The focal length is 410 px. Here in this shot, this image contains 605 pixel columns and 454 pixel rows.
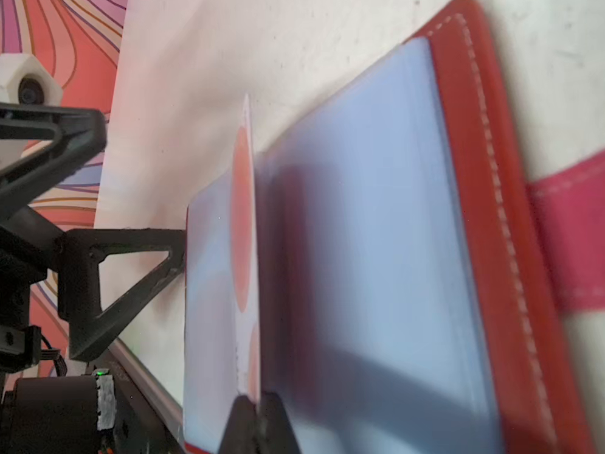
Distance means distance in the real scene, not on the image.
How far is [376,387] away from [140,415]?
0.562ft

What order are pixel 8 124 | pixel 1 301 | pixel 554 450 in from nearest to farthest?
pixel 554 450, pixel 8 124, pixel 1 301

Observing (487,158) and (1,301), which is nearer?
(487,158)

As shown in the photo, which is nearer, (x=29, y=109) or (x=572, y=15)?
(x=572, y=15)

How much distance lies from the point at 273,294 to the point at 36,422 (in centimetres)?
19.6

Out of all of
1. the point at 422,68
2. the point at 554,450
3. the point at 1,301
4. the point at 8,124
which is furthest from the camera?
the point at 1,301

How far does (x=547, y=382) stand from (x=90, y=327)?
191 millimetres

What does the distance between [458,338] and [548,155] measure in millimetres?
35

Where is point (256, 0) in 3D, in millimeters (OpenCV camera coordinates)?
(-23, -101, 183)

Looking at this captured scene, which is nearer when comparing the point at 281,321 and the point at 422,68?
the point at 422,68

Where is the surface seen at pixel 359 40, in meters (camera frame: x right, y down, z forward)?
(0.016, -0.053, 0.121)

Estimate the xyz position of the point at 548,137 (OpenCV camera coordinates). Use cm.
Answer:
(4.3, -1.6, 7.8)

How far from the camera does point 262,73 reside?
0.170 metres

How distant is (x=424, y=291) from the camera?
0.294ft

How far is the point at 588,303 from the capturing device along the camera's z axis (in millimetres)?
72

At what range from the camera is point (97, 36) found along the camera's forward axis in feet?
1.800

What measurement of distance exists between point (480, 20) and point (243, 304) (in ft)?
0.296

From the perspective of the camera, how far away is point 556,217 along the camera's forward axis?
7.5cm

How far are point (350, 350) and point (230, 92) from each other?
136 millimetres

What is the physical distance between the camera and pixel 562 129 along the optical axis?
0.076 meters

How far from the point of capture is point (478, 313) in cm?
8.0

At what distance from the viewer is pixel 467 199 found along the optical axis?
3.30 inches

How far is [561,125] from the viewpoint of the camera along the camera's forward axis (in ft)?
0.251
